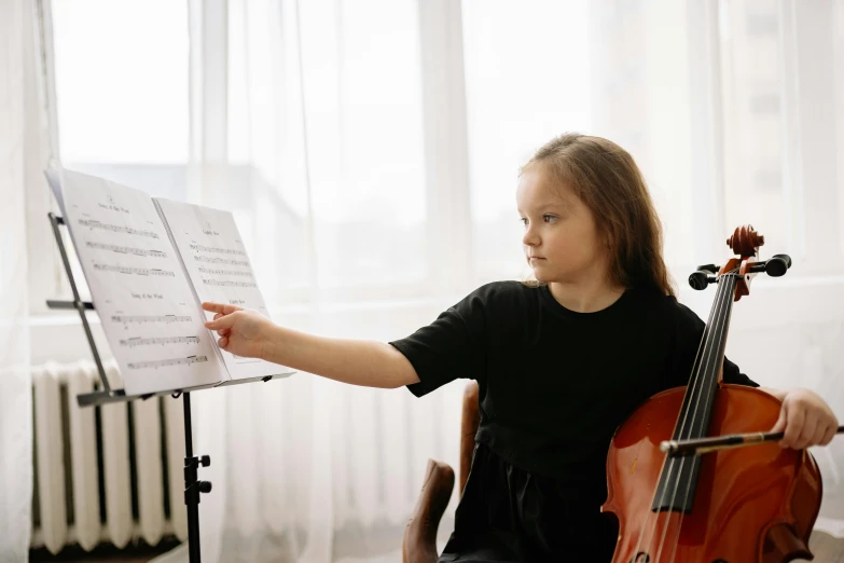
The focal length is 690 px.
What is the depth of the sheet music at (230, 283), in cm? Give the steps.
Endpoints: (191, 203), (265, 377)
Real size ≈ 31.0 cm
Size in pixels = √((265 − 191)² + (377 − 203)²) = 189 px
Depth = focal length × real size / size in pixels = 690 × 31.0 / 189 = 113.2 cm
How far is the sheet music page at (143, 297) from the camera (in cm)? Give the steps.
Endpoints: (100, 178), (176, 390)
Real size ≈ 30.0 cm
Size in pixels = √((176 − 100)² + (390 − 178)²) = 225 px
Depth = focal length × real size / size in pixels = 690 × 30.0 / 225 = 92.0 cm
